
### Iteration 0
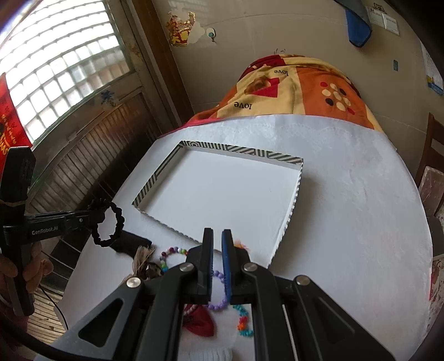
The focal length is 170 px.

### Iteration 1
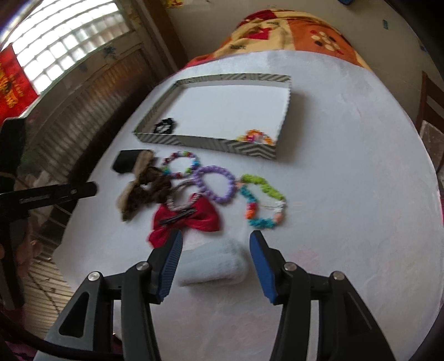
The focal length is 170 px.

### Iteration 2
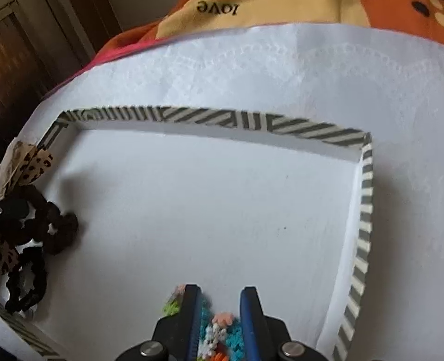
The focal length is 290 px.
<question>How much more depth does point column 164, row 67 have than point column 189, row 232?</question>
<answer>Estimated 10.1 cm.</answer>
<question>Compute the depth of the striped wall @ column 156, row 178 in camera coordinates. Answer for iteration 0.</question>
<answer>I'd estimate 42.4 cm.</answer>
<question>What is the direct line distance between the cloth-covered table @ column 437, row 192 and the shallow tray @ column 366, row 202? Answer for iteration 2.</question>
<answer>Just about 9.9 cm.</answer>
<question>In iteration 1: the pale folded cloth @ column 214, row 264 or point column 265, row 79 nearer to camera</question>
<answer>Pretty sure it's the pale folded cloth @ column 214, row 264.</answer>
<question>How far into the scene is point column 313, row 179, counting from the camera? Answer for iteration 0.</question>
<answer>Its depth is about 32.7 cm.</answer>
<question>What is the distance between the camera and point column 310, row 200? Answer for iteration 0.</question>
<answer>30.1 cm or so.</answer>
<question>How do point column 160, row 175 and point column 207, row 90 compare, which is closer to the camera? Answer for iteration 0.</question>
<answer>That's point column 160, row 175.</answer>
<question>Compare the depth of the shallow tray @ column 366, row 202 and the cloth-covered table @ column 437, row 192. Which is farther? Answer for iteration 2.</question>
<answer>The cloth-covered table is further away.</answer>
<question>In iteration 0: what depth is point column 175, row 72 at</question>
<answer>Its depth is about 68.1 cm.</answer>
